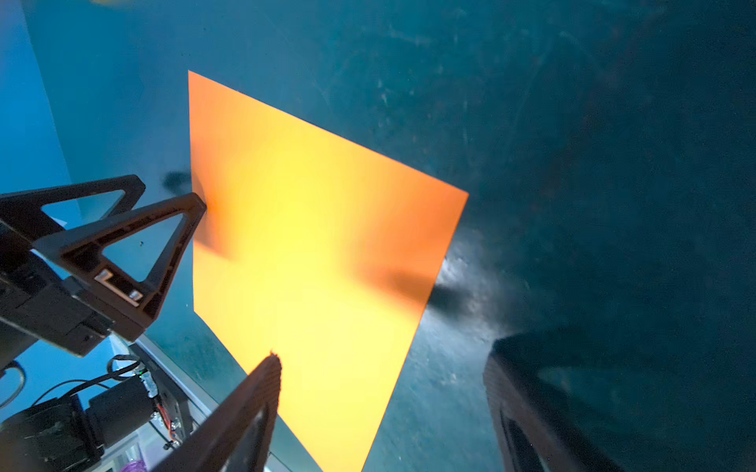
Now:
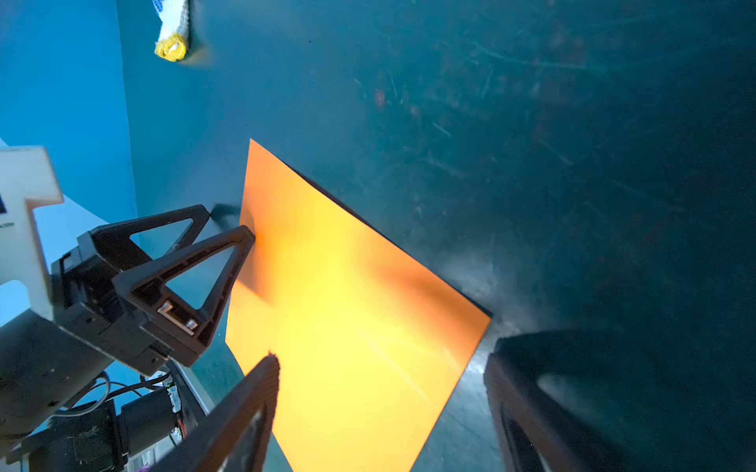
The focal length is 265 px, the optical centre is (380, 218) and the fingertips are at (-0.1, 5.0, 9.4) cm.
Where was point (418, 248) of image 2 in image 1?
[387, 143]
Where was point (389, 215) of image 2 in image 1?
[353, 114]
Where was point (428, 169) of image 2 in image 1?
[390, 46]
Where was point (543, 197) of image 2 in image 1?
[517, 42]
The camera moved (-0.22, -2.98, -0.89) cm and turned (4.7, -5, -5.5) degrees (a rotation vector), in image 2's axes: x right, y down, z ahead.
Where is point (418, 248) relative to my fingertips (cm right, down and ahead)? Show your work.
In image 1: (387, 143)
Lens distortion: small
Without the rotation = (387, 143) rotated by (-4.7, 5, 5.5) degrees = (416, 168)
Disparity in y = 168 − 248 = -80 px
Pixels from centre = 168 − 218 = -50 px
Depth = (focal length × move down − pixels from centre × move ahead) ÷ disparity = (265 × (-2.98) − (-50) × (-0.89)) ÷ (-80) = (-789.7 − 44.5) ÷ (-80) = -834.2 ÷ (-80) = 10.4 cm
Right of the camera = (x − centre x) × depth ÷ focal length = (418 − 380) × 10.4 ÷ 265 = 1.5 cm
Down from the camera = (y − centre y) × depth ÷ focal length = (248 − 218) × 10.4 ÷ 265 = 1.2 cm
From the fingertips = (right, down, depth) − fingertips = (1.5, 1.2, 10.4) − (-0.1, 5.0, 9.4) = (1.6, -3.8, 1.0) cm
Between the fingers? no
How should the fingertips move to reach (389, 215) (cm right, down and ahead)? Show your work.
In image 1: (353, 114)
Lens distortion: small
Without the rotation = (353, 114) rotated by (-4.7, 5, 5.5) degrees = (385, 138)
Disparity in y = 138 − 215 = -77 px
Pixels from centre = 138 − 218 = -80 px
Depth = (focal length × move down − pixels from centre × move ahead) ÷ disparity = (265 × (-2.98) − (-80) × (-0.89)) ÷ (-77) = (-789.7 − 71.2) ÷ (-77) = -860.9 ÷ (-77) = 11.2 cm
Right of the camera = (x − centre x) × depth ÷ focal length = (389 − 380) × 11.2 ÷ 265 = 0.4 cm
Down from the camera = (y − centre y) × depth ÷ focal length = (215 − 218) × 11.2 ÷ 265 = -0.1 cm
From the fingertips = (right, down, depth) − fingertips = (0.4, -0.1, 11.2) − (-0.1, 5.0, 9.4) = (0.5, -5.1, 1.8) cm
Between the fingers? no
